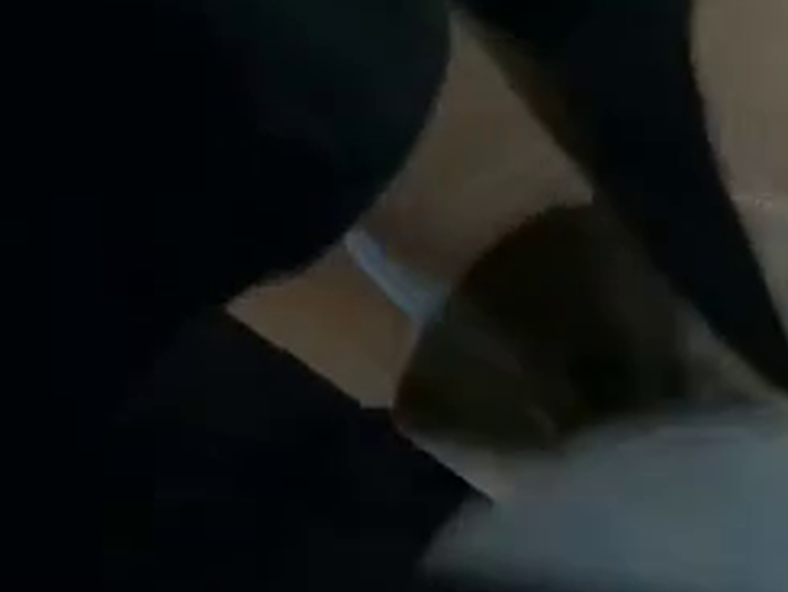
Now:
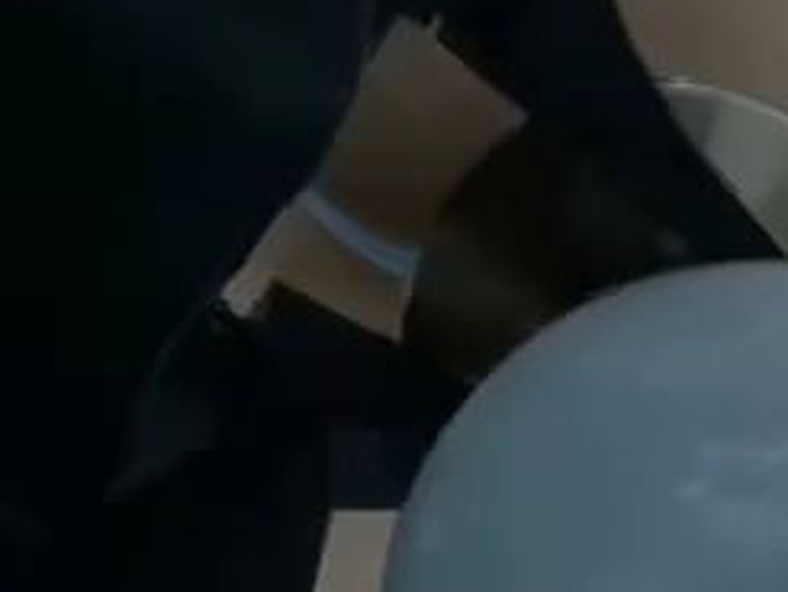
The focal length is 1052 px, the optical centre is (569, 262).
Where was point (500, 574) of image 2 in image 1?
moved
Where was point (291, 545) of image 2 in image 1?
on the gripper
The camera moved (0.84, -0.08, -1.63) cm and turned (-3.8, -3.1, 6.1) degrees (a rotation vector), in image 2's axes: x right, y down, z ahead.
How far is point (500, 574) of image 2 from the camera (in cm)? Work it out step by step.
Same point in image 1: it moved, so can't triangulate
Estimated depth ≈ 7.2 cm
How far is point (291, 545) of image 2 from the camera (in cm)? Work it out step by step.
Same point in image 1: it moves with the camera, so can't triangulate
Estimated depth ≈ 9.4 cm
